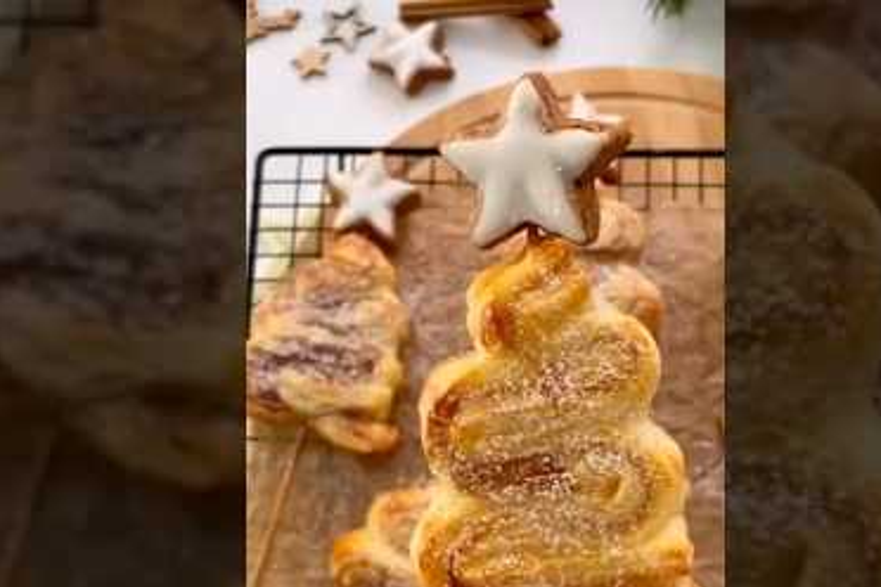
How much is the width of the white iced star cookie seen at column 538, row 166 in cm? Tell me briefly.
Somewhere near 4.9 centimetres.

How much is the width of the pastry on wooden stick seen at column 332, row 349 in cm? Tell me briefly.
Somewhere near 8.6 centimetres.

Tell me the distance from the camera to the wooden cutting board seen at column 652, row 126. (in cm) Tell me briefly.
Estimated at 93.0 centimetres.

How far from the white iced star cookie seen at column 538, row 166 is the wooden cutting board seen at column 652, row 126 in cm? Tell me briefly.
Close to 23.0 centimetres.

